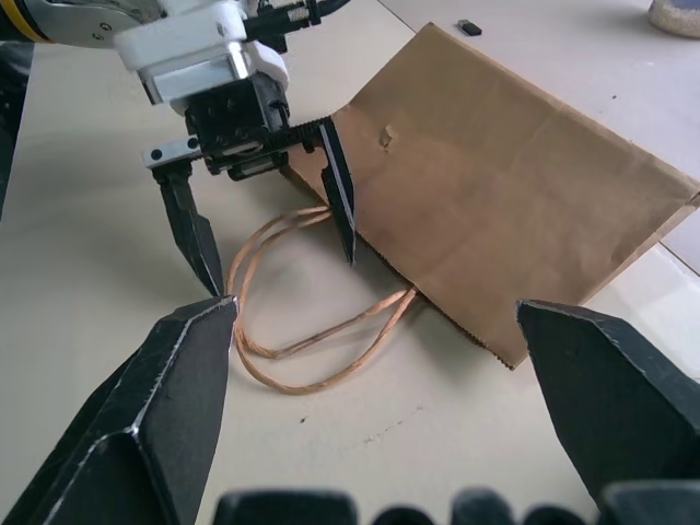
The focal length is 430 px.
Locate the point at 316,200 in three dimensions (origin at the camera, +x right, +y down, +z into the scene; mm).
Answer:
(-19, -42, 286)

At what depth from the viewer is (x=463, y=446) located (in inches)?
7.35

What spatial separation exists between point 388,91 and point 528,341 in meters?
0.23

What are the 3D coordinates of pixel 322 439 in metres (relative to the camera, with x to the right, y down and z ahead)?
(-0.010, 0.077, 0.189)

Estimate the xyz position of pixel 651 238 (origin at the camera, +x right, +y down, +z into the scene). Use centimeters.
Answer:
(15.3, -1.2, 21.4)

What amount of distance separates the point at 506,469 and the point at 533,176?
0.15 metres

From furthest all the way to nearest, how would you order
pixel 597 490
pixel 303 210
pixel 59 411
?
pixel 303 210 → pixel 59 411 → pixel 597 490

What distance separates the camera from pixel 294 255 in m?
0.26

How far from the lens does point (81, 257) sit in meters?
0.25

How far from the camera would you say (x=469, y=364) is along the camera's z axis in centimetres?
21.1

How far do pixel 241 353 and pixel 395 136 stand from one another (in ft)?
0.54

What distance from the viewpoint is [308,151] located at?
227 mm

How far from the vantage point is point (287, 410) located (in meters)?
0.20

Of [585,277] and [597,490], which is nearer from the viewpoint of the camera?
[597,490]

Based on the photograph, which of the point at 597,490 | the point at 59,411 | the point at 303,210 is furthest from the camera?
the point at 303,210

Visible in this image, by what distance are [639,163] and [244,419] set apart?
23.7 cm

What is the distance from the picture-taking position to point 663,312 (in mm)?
226

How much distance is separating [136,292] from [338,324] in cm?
11.3

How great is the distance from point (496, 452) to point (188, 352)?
159 mm

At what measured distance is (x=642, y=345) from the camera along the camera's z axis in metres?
0.07

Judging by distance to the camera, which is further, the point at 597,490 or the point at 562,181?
the point at 562,181

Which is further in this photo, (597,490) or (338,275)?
(338,275)

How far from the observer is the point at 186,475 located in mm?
69
